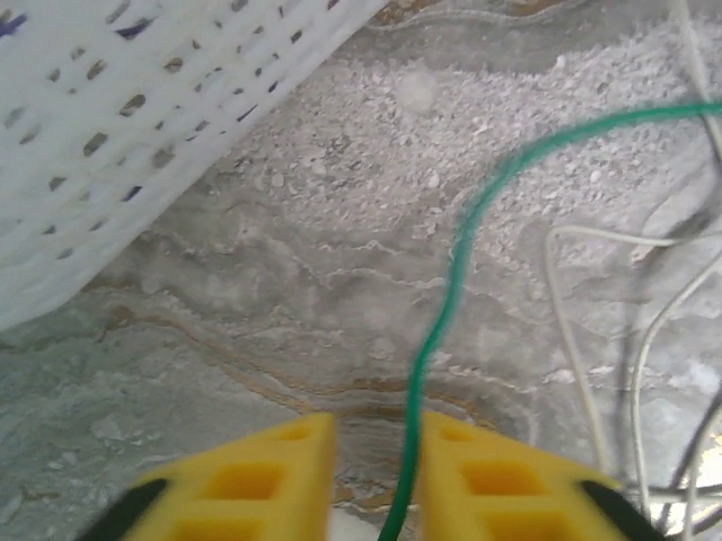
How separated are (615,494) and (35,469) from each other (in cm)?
16.1

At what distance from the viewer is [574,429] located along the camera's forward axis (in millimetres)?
112

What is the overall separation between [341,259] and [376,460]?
0.06 meters

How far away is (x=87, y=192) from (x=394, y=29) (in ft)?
0.31

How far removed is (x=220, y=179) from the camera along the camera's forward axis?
0.440ft

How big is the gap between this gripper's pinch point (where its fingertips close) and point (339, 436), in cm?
3.2

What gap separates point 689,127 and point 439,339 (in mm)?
85

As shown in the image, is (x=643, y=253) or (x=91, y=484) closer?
(x=643, y=253)

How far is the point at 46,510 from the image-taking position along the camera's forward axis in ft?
0.45

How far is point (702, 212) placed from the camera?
0.11 m

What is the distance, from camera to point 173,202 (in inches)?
5.29

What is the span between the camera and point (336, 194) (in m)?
0.13

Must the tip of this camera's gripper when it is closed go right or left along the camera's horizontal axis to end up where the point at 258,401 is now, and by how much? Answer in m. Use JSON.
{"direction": "left", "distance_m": 0.032}

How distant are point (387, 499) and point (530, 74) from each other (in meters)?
0.12

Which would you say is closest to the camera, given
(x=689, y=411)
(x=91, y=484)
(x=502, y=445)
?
(x=502, y=445)

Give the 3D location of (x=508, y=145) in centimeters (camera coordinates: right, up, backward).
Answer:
(3.9, 3.4, -12.0)

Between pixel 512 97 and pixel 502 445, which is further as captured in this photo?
pixel 512 97

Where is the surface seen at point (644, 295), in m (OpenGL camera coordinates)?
(0.071, -0.006, -0.111)

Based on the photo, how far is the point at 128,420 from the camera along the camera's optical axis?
0.13 metres

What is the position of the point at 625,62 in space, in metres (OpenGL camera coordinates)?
(0.069, 0.056, -0.116)

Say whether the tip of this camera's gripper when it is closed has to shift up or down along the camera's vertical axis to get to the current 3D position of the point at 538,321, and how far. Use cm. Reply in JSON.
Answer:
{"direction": "up", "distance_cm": 2.2}

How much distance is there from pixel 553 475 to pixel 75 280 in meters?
0.13

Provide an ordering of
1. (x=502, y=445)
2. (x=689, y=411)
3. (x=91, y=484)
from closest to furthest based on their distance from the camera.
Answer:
(x=502, y=445)
(x=689, y=411)
(x=91, y=484)

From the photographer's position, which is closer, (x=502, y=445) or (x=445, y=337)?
(x=502, y=445)

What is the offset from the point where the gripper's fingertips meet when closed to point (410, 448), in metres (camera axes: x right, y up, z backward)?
(0.010, -0.012, -0.023)

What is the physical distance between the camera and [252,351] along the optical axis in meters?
0.13

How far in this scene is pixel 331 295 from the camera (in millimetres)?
125
